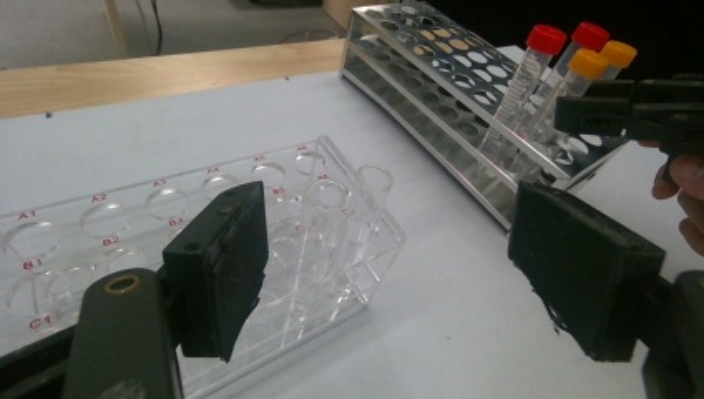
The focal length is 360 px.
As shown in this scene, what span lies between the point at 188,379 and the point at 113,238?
0.08 meters

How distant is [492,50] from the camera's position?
0.34m

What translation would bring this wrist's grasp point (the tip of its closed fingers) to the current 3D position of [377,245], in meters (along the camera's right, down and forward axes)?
(0.002, 0.019, 0.055)

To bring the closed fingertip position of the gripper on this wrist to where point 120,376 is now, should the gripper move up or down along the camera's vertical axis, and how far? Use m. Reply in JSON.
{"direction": "down", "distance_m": 0.020}

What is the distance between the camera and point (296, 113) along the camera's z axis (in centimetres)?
33.3

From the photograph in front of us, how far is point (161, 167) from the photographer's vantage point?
0.854 feet

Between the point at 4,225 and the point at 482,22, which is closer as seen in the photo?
the point at 4,225

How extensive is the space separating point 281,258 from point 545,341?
0.609ft

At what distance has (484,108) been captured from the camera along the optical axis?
267mm

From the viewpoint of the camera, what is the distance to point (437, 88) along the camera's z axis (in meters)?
0.33

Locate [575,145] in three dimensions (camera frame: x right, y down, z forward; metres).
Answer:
(0.161, -0.039, 0.258)

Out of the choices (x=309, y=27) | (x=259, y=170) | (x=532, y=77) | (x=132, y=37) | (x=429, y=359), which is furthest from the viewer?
(x=309, y=27)

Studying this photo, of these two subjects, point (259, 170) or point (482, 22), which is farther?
point (482, 22)

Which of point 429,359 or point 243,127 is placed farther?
point 243,127

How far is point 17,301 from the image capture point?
0.395ft

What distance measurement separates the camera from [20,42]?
1442 mm

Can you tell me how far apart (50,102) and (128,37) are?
5.227 feet

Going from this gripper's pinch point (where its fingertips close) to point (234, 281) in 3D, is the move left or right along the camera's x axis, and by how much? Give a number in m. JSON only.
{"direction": "left", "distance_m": 0.034}

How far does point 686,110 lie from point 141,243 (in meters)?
0.28

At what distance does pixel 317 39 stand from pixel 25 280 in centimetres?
205.8

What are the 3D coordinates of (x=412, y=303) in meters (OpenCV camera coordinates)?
(0.039, 0.066, 0.230)

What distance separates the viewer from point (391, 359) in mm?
204

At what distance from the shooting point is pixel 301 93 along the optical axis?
14.01 inches

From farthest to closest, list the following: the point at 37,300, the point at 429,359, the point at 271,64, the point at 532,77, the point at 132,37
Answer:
the point at 132,37, the point at 271,64, the point at 532,77, the point at 429,359, the point at 37,300

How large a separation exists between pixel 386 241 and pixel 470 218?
0.487ft

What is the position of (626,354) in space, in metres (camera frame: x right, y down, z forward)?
(0.054, 0.030, 0.070)

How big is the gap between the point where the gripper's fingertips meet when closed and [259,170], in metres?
0.09
